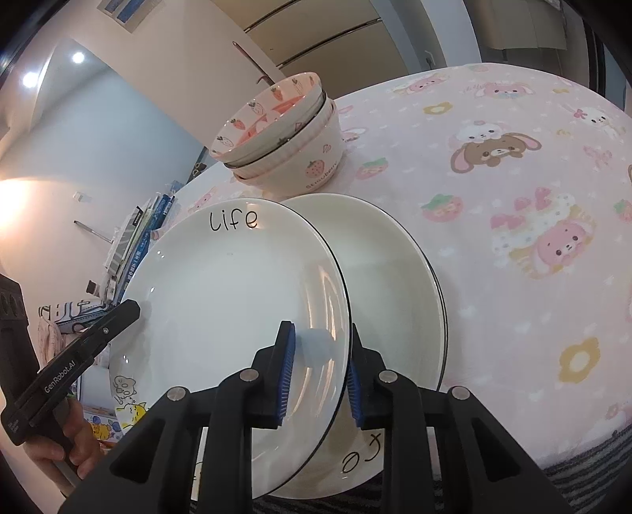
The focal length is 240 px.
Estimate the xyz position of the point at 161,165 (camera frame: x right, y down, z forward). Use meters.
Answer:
(-1.970, -1.288, 2.452)

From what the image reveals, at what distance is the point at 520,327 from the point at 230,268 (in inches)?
7.83

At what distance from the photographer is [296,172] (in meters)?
0.192

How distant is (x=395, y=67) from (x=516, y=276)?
116.0 cm

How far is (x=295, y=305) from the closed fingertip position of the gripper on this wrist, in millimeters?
21

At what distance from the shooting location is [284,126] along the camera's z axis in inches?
6.12

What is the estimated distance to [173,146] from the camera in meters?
2.648

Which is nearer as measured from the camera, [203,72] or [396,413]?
[396,413]

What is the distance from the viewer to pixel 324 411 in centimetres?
8.7

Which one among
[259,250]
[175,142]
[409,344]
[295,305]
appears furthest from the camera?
[175,142]

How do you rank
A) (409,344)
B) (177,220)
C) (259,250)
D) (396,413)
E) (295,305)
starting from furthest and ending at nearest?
(177,220) → (259,250) → (295,305) → (409,344) → (396,413)

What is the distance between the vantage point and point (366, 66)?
792mm

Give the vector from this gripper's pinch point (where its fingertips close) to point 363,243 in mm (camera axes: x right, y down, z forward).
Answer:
(28, -50, 17)

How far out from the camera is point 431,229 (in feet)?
0.513

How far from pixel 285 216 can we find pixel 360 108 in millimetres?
237

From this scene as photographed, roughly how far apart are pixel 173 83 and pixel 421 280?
189.3 centimetres

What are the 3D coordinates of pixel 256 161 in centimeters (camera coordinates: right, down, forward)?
(-4.7, -8.3, 17.5)

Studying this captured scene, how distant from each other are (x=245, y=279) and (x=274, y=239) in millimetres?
38

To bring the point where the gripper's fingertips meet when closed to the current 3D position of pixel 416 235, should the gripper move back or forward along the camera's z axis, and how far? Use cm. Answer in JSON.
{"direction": "forward", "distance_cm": 3.2}

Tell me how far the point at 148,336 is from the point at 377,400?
0.635 ft

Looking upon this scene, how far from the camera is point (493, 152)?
0.485ft

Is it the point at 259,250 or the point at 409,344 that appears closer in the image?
the point at 409,344

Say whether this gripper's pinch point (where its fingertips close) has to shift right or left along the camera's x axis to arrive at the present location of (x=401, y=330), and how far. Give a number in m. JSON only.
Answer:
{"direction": "right", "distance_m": 0.044}

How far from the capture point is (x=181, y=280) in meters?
0.185

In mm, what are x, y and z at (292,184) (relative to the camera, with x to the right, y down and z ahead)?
(-21, -73, 207)

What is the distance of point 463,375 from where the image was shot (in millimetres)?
107

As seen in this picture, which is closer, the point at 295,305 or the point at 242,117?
the point at 295,305
